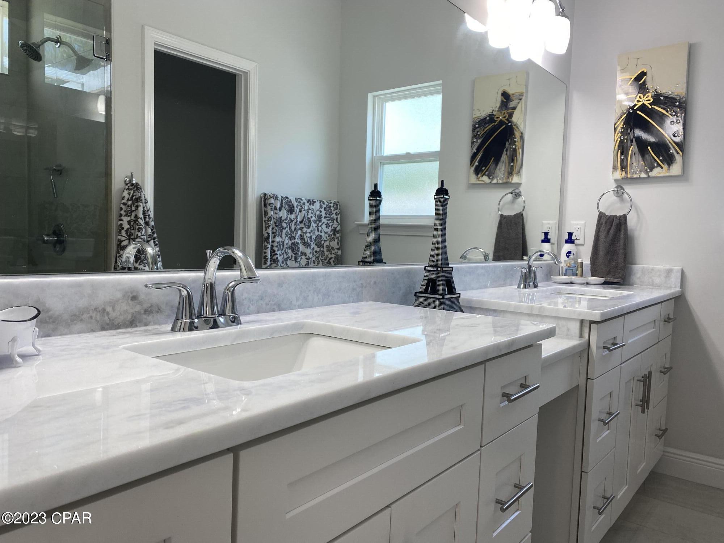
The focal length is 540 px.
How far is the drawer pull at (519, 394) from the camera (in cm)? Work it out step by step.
Edge pixels: (505, 400), (538, 383)
Real size ≈ 8.0 cm
Apparent size = √((538 − 505)² + (400 − 383)²) = 37 px
Distance = focal length × real size / apparent size = 540 × 8.0 / 37 = 116.8 cm
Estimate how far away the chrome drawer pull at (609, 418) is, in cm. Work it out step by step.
Edge pixels: (601, 423), (618, 410)
Real size ≈ 6.9 cm
Apparent size = √((618 − 601)² + (423 − 410)²) = 21 px
Distance = focal length × real size / apparent size = 540 × 6.9 / 21 = 177.4 cm
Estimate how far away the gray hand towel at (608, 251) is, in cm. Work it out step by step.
Edge pixels: (611, 214), (606, 282)
Real size ≈ 33.8 cm
Apparent size = √((611 − 606)² + (282 − 214)²) = 68 px
Distance = focal length × real size / apparent size = 540 × 33.8 / 68 = 268.4 cm
